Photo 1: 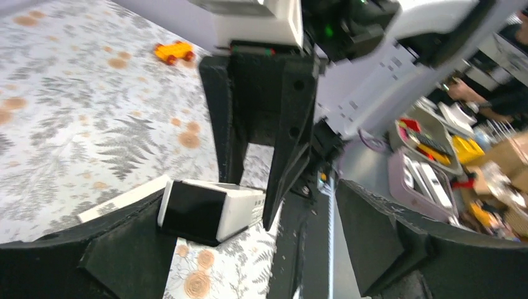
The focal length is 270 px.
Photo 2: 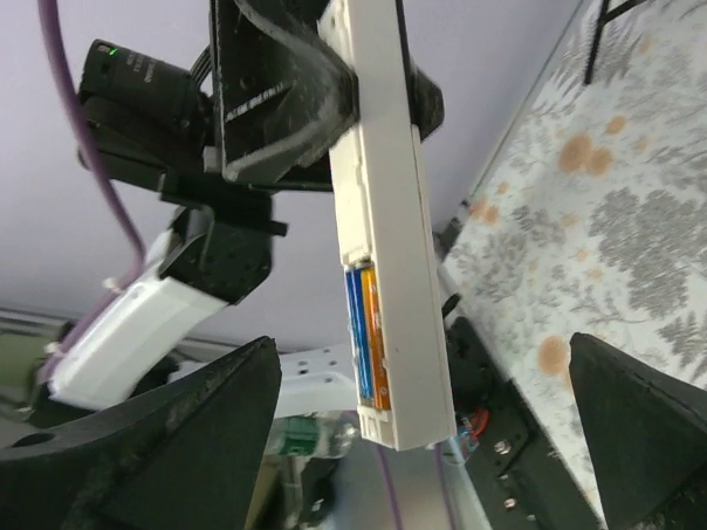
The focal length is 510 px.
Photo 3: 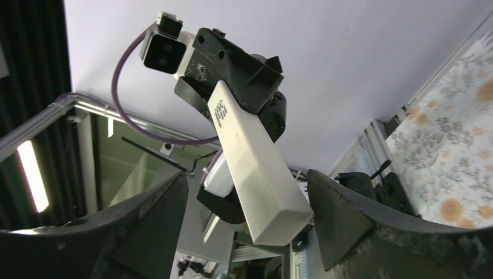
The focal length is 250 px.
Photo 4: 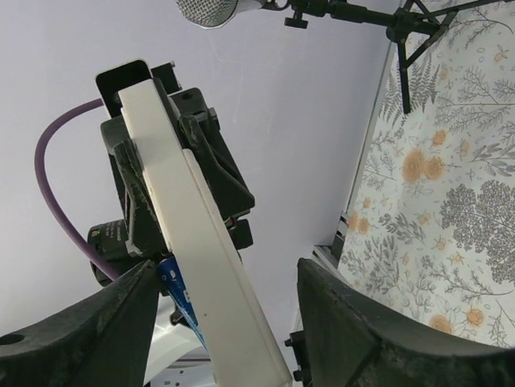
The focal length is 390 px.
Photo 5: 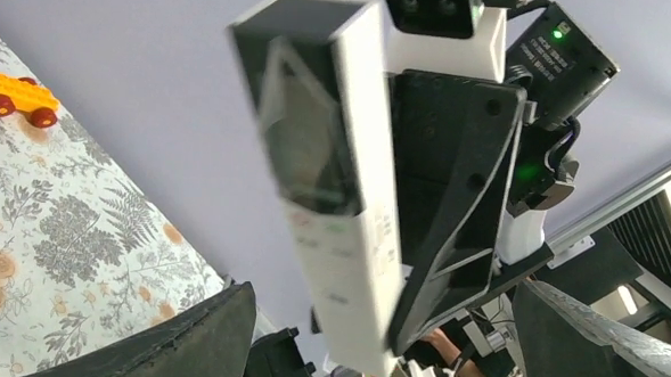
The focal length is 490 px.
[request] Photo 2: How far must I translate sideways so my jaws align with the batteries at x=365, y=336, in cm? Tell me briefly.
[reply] 1.9 centimeters left or so.
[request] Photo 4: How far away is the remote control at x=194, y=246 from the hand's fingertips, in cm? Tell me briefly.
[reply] Close to 1.7 centimeters.
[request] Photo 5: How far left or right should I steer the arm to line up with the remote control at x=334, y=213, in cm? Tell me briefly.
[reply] Roughly 1.5 centimeters left for the remote control at x=334, y=213.
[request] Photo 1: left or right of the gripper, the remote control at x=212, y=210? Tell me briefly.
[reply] Going by the photo, left.
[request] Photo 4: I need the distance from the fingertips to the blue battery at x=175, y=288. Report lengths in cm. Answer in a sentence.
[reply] I'd put it at 2.2 centimeters.
